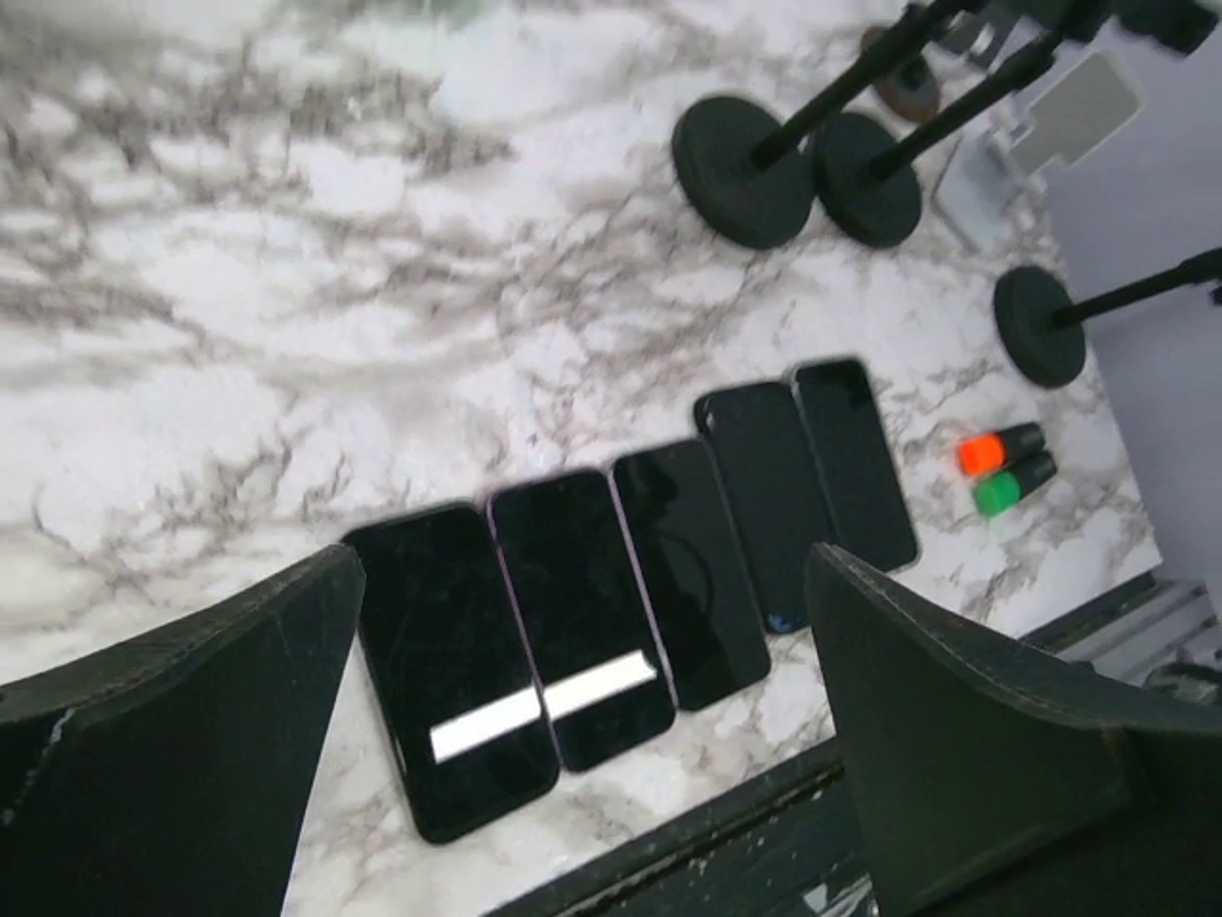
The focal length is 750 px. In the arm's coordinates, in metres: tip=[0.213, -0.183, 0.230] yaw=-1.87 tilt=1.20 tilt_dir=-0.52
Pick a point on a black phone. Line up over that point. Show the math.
Black phone: pixel (676, 514)
Spot straight below the gripper: (365, 626)
Gap right in the image ≈ 0.162 m
Gap up in the image ≈ 0.066 m
Image right, in the arm's axes = (cos(yaw), sin(yaw)) = (cos(-1.87), sin(-1.87)) = (-0.295, -0.956)
Image up, in the arm's axes = (-sin(yaw), cos(yaw)) = (0.956, -0.295)
Move = gap right * image right + gap up * image up = 0.162 * (-0.295, -0.956) + 0.066 * (0.956, -0.295) = (0.015, -0.174) m
Goal = tip + move = (0.213, -0.183) + (0.015, -0.174) = (0.228, -0.357) m
Length of the move = sqrt(0.015^2 + (-0.174)^2) = 0.175 m
Lined up before moving (within 0.02 m)? 0.175 >= 0.02, so no
